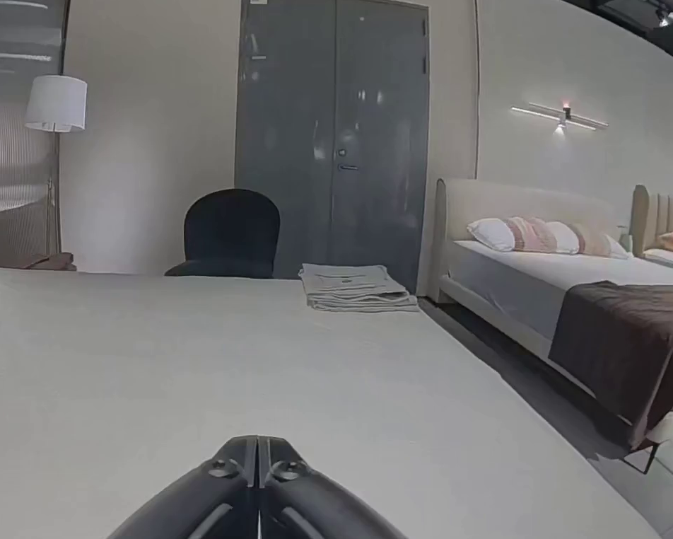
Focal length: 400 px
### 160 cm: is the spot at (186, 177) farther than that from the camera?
yes

